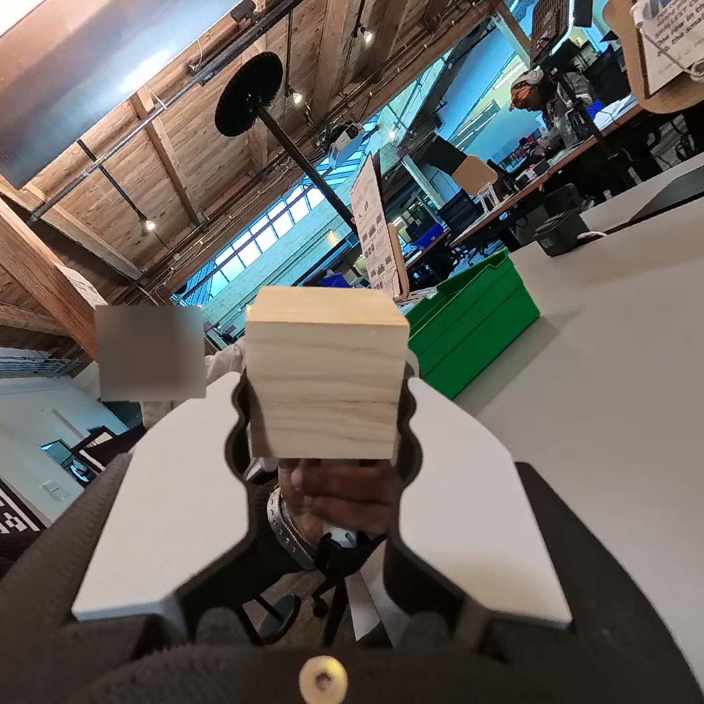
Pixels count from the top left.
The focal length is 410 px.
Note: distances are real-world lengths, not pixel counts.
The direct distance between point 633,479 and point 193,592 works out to 267 millimetres.
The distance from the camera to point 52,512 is 3471 millimetres.
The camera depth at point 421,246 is 4955 millimetres.
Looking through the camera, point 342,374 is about 131 millimetres away.
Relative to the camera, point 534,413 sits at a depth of 380 millimetres.
